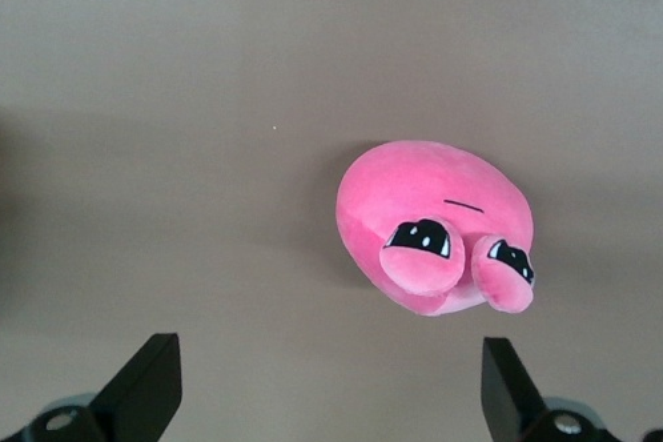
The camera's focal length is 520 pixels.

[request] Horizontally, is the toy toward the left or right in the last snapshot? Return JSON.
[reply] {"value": "right"}
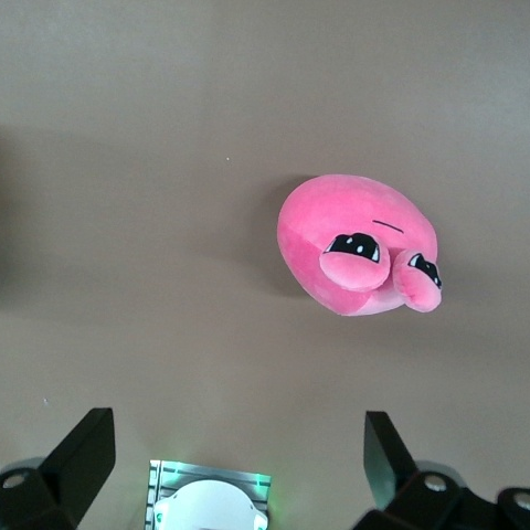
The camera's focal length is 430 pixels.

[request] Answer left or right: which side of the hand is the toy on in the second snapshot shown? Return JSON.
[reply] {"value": "right"}
